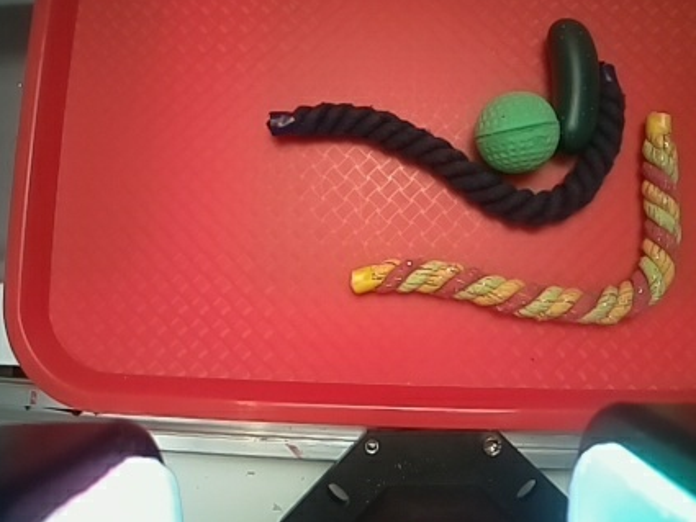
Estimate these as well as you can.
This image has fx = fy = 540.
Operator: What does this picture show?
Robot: A robot gripper's view of a red tray holding two twisted ropes, a green ball and a dark green rounded object.
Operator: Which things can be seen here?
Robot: A red tray, a dark rope, a multicoloured rope, a green ball, a dark green elongated object and parts of a gripper.
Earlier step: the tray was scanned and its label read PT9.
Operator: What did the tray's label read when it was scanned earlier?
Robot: PT9
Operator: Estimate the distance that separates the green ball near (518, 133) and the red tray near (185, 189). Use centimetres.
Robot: 17.9 cm
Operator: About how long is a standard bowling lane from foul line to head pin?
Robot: About 18 metres (60 feet)
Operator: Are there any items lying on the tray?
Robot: Yes, there are.
